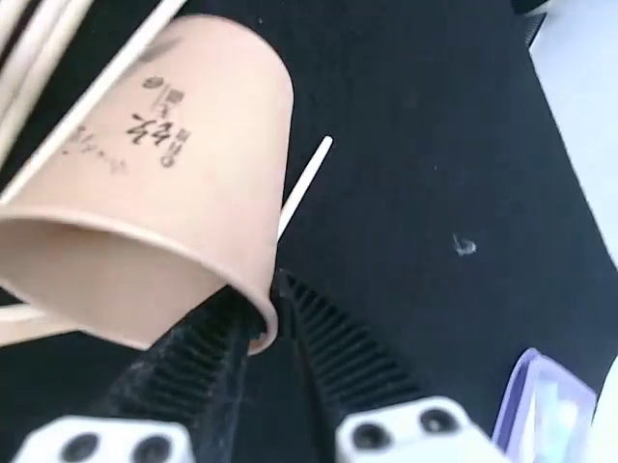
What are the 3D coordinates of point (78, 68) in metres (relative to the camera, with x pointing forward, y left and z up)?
(0.157, 0.080, 0.056)

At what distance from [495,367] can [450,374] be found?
55 mm

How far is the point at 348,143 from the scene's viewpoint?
23.3 cm

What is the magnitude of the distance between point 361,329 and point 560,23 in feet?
3.944

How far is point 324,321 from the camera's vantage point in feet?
0.359

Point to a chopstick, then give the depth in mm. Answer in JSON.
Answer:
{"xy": [304, 177], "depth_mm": 217}

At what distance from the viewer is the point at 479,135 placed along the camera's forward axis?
1.002ft

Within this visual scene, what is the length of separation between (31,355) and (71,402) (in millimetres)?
23

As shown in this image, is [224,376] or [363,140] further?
[363,140]

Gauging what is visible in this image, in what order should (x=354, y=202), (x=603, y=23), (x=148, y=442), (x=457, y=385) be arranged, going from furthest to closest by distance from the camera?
(x=603, y=23)
(x=457, y=385)
(x=354, y=202)
(x=148, y=442)

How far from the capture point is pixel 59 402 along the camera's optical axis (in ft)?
0.513

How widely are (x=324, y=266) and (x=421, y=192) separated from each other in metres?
0.086

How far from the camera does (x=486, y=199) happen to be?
314 mm

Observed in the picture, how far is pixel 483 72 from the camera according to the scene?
0.305 metres

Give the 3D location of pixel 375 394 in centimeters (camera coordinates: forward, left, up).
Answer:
(8.8, -1.4, -3.4)

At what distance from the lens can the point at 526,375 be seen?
34.0cm

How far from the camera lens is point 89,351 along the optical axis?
6.37 inches

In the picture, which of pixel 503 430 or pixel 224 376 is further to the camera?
pixel 503 430
